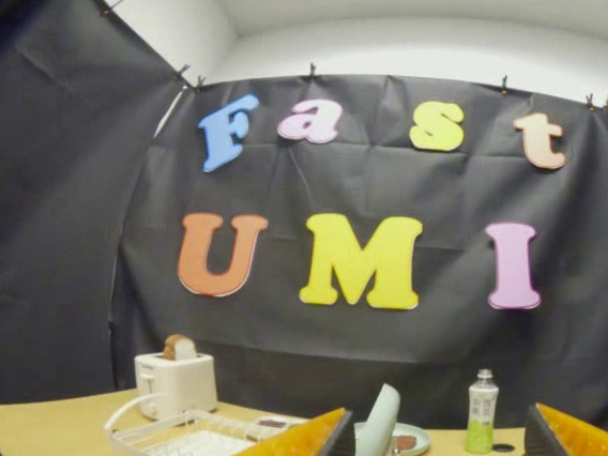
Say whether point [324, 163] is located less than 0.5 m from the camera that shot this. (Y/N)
N
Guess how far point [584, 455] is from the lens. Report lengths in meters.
Somewhere near 0.057 m.
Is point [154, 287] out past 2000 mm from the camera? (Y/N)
N
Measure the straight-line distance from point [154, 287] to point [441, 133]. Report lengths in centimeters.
My estimate is 117.3 cm.
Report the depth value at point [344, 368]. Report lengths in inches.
I'd estimate 35.7 in.
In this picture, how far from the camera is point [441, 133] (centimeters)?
110.5 cm from the camera.
